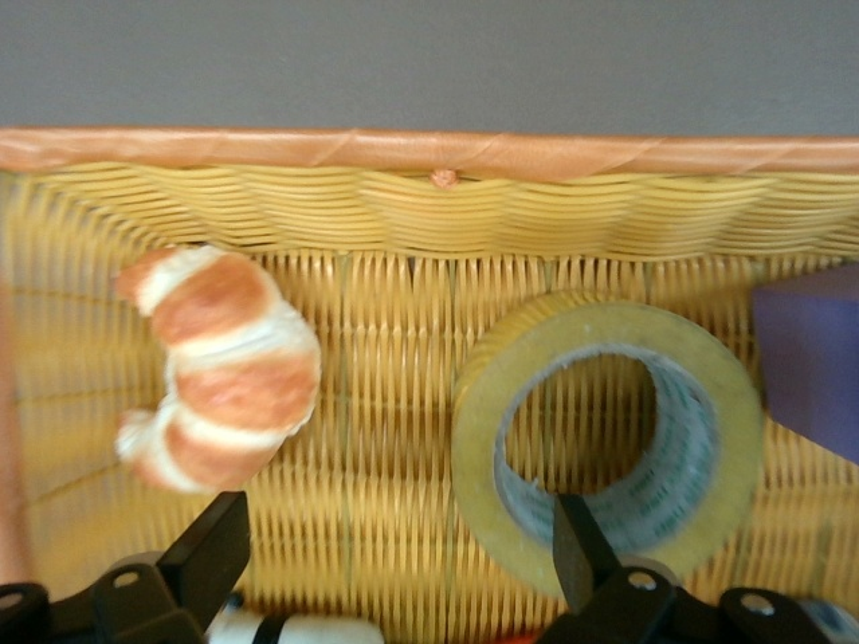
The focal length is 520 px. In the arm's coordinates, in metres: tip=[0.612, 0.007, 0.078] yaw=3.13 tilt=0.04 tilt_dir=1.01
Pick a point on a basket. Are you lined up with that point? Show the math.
Basket: pixel (404, 240)
Spot straight below the gripper: (414, 445)
Offset right in the picture ≈ -0.002 m
Offset up in the picture ≈ 0.091 m
Picture right, in the arm's axes = (cos(yaw), sin(yaw)) = (cos(3.13), sin(3.13)) = (-1.000, 0.012)
Picture up, in the arm's axes = (-sin(yaw), cos(yaw)) = (-0.012, -1.000)
Move = offset right · picture right + offset up · picture up = -0.002 · (-1.000, 0.012) + 0.091 · (-0.012, -1.000) = (0.001, -0.091) m
Target = tip + move = (0.612, 0.007) + (0.001, -0.091) = (0.613, -0.084) m
Distance to move = √(0.001² + (-0.091)²) = 0.091 m
Lined up (within 0.02 m)? 0.091 ≥ 0.02, so no
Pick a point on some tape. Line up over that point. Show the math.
Tape: pixel (669, 513)
Spot straight below the gripper: (414, 445)
Offset right in the picture ≈ 0.100 m
Offset up in the picture ≈ -0.016 m
Picture right, in the arm's axes = (cos(yaw), sin(yaw)) = (cos(3.13), sin(3.13)) = (-1.000, 0.012)
Picture up, in the arm's axes = (-sin(yaw), cos(yaw)) = (-0.012, -1.000)
Move = offset right · picture right + offset up · picture up = 0.100 · (-1.000, 0.012) + (-0.016) · (-0.012, -1.000) = (-0.100, 0.017) m
Target = tip + move = (0.612, 0.007) + (-0.100, 0.017) = (0.512, 0.024) m
Distance to move = √((-0.100)² + 0.017²) = 0.101 m
Lined up already (within 0.02 m)? 0.101 ≥ 0.02, so no
